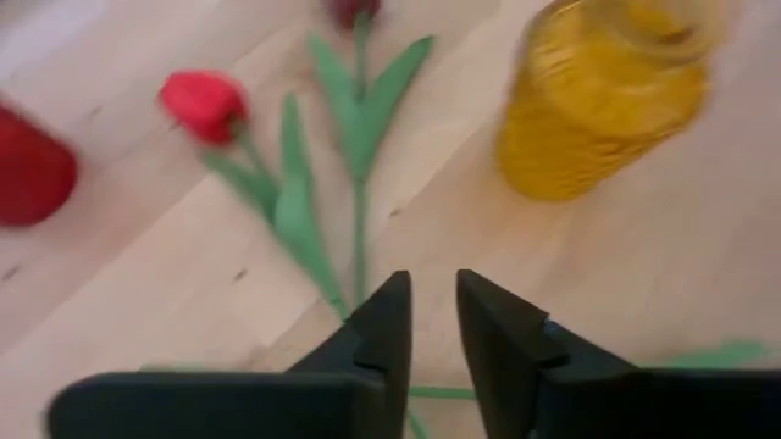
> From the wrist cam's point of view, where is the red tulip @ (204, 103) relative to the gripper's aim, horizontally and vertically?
The offset is 11cm to the left and 4cm up.
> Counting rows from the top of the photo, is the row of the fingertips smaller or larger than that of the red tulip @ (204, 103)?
The row number is larger for the fingertips.
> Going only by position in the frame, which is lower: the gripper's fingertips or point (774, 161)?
In the frame, the gripper's fingertips appear lower than point (774, 161).
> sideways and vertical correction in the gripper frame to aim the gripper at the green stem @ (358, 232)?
The alignment correction needed for the green stem @ (358, 232) in the tool frame is 3cm to the left and 2cm down.
